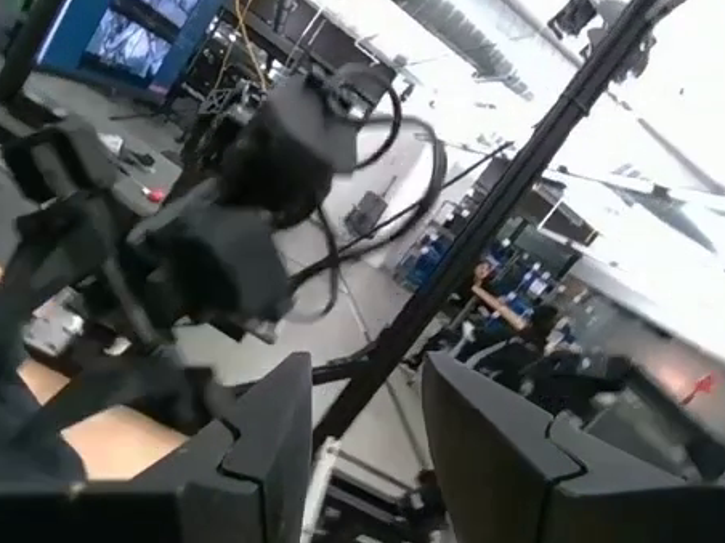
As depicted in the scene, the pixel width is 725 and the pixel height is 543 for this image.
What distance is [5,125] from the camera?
3.147 feet

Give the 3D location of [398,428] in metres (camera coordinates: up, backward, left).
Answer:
(-1.119, -3.708, -0.248)

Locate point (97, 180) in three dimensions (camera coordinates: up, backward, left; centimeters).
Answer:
(4.5, -24.3, 13.0)

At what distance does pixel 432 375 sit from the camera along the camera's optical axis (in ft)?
0.33

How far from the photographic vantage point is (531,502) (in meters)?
0.06

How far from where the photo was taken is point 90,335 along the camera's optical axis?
2.332 feet

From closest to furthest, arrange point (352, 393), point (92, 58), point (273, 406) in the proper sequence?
1. point (273, 406)
2. point (352, 393)
3. point (92, 58)

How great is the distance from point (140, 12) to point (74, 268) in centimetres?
112.2

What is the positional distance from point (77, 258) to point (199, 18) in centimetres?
141.6

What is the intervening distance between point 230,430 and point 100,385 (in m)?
0.22

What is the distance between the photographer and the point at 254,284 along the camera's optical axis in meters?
0.25

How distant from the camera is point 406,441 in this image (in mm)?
3622

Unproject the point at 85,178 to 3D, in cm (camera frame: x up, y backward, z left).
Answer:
(4.5, -24.2, 13.5)

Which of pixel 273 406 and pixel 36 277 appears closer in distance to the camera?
pixel 273 406

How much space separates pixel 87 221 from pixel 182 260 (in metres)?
0.05

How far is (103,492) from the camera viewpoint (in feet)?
0.11

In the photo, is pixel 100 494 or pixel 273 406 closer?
pixel 100 494

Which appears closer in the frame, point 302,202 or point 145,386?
point 145,386

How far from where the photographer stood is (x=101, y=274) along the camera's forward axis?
0.25 meters

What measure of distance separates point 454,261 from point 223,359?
2.44m

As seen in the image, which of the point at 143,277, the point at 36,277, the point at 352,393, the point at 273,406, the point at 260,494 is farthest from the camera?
the point at 352,393

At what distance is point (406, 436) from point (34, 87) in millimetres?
3253

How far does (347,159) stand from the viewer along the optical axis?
30.3 cm
